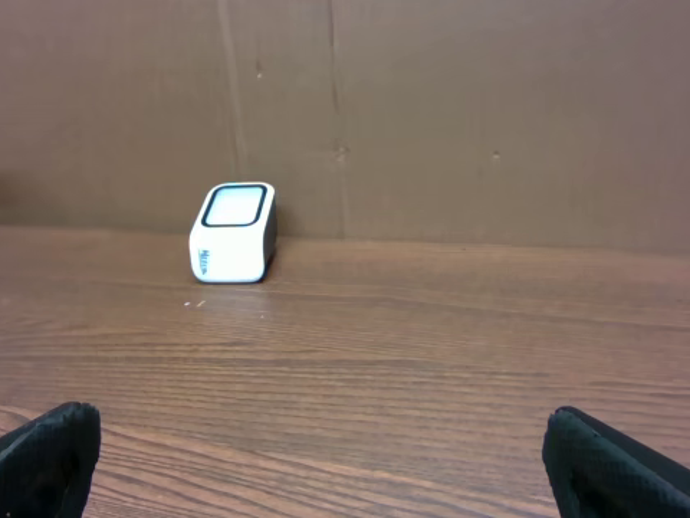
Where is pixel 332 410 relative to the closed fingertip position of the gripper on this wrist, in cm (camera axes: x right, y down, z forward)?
(-0.5, 8.1, 26.2)

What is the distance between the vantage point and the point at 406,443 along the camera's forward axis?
0.325m

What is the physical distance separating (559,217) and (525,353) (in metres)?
0.247

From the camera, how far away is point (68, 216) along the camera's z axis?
2.570 ft

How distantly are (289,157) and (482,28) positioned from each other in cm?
28.2

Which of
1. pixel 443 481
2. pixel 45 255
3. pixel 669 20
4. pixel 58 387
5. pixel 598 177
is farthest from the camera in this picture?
pixel 45 255

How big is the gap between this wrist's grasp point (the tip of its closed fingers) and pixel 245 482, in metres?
0.241

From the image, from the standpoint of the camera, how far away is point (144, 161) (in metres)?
0.696

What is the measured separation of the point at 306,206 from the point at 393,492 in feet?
1.447

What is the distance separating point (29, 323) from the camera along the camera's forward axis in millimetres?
492

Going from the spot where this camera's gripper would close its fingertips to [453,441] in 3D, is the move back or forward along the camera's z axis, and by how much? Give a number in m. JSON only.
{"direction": "forward", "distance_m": 0.232}

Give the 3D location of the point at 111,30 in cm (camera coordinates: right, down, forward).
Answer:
(-32.1, -31.3, 61.9)

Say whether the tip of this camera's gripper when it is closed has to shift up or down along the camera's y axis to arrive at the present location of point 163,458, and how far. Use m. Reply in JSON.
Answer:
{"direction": "down", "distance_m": 0.105}

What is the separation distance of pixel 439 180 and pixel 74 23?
549mm

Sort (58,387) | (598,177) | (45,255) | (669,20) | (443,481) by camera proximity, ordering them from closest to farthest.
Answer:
(443,481) < (58,387) < (669,20) < (598,177) < (45,255)

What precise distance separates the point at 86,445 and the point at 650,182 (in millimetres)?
623

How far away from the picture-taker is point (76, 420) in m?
0.087

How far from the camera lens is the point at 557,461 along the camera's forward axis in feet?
0.305

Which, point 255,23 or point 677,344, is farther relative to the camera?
point 255,23

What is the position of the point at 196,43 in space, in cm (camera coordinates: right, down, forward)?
(-19.5, -28.2, 59.9)

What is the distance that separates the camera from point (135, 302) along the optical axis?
0.522 meters

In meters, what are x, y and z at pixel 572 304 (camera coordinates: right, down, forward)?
(0.230, 0.046, 0.481)

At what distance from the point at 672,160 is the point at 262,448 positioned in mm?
532

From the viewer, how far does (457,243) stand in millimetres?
628

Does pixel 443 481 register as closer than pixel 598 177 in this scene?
Yes

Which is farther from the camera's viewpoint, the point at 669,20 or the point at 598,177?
the point at 598,177

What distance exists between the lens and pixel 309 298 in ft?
1.692
